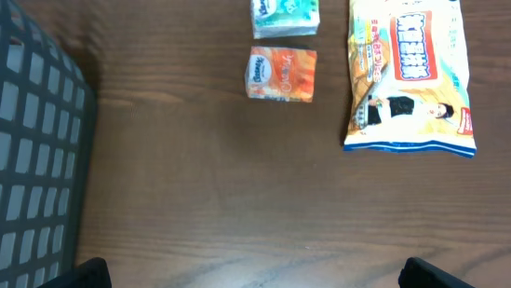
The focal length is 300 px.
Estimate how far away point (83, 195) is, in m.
0.345
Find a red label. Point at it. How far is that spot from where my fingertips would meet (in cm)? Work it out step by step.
Where the fingertips would meet: at (248, 275), depth ≈ 9.5 cm
Red label: at (415, 68), depth ≈ 31.0 cm
Forward = object depth − fingertip depth = 31.0 − 9.5 = 21.5 cm
Right of the fingertips ≈ 17.0 cm
Down from the fingertips ≈ -13.7 cm
Straight-line distance = √(forward² + right² + down²) = √(21.5² + 17.0² + (-13.7)²) = 30.6 cm
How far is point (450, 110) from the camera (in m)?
0.299
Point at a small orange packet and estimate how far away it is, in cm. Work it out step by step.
Pixel: (281, 66)
Edges: (246, 71), (313, 77)
Size in pixels = √((313 − 246)² + (77 − 71)²) = 67 px
Real size ≈ 7.3 cm
Distance = focal length × real size / size in pixels = 300 × 7.3 / 67 = 32.7 cm
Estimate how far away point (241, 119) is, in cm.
35.1
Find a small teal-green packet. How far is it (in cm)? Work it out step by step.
Pixel: (283, 18)
Edges: (252, 19), (318, 16)
Size in pixels = √((318 − 252)² + (19 − 16)²) = 66 px
Real size ≈ 7.3 cm
Distance = focal length × real size / size in pixels = 300 × 7.3 / 66 = 33.2 cm
